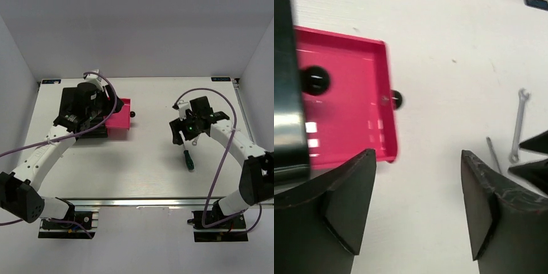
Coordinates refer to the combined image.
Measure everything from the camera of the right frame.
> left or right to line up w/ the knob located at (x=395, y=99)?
left
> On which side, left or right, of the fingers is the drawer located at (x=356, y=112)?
left
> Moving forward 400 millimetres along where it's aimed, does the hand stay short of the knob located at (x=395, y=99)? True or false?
False.
